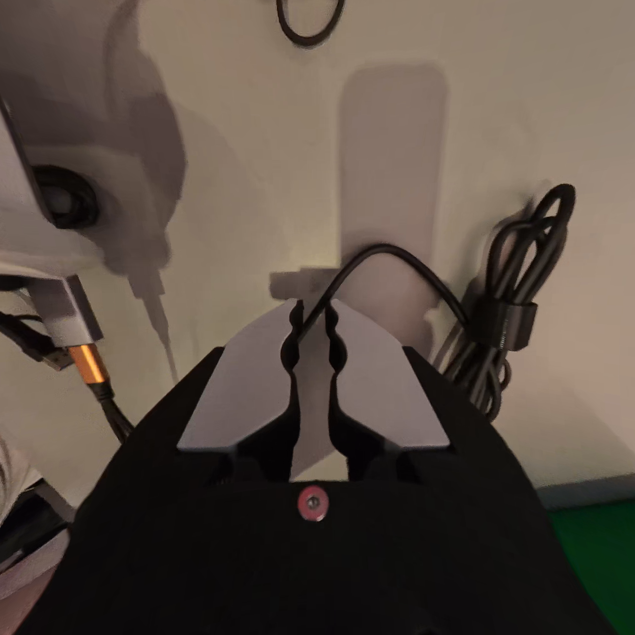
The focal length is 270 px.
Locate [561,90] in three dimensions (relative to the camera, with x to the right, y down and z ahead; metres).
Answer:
(0.103, -0.096, 0.113)

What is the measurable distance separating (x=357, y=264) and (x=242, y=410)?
9.6 cm

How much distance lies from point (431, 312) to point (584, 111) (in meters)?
0.106

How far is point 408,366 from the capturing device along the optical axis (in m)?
0.087

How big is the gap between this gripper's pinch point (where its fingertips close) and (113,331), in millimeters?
147

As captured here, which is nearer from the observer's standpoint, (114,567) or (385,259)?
(114,567)

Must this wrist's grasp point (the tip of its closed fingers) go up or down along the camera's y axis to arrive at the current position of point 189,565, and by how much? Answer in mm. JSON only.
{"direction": "down", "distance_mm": 47}

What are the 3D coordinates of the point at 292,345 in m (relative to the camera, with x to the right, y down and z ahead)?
(-0.010, 0.011, 0.105)

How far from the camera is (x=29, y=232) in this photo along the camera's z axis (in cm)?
8.6

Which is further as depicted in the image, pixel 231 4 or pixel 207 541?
pixel 231 4

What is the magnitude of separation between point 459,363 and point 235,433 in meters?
0.118

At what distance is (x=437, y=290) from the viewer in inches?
5.80

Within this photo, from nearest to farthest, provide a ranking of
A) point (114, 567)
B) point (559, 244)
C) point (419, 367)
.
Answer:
point (114, 567) → point (419, 367) → point (559, 244)

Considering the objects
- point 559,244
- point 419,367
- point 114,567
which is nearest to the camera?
point 114,567

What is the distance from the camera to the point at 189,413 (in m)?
0.072

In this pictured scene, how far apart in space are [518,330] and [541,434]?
101 mm

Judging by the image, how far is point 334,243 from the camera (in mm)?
146

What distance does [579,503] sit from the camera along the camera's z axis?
0.182 m

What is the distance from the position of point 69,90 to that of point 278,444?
0.662 feet

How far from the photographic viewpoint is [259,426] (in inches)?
2.67

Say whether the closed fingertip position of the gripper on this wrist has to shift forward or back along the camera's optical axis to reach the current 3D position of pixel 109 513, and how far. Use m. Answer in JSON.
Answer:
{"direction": "back", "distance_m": 0.093}

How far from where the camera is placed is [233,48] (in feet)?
0.402

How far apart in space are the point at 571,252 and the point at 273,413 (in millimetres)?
162

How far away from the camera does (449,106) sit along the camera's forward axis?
0.392 feet

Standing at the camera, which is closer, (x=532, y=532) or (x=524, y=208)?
(x=532, y=532)

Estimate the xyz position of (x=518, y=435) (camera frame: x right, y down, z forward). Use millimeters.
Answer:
(129, 76, 171)

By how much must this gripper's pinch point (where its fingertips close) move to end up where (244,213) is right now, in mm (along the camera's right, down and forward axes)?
(-39, -51, 2)
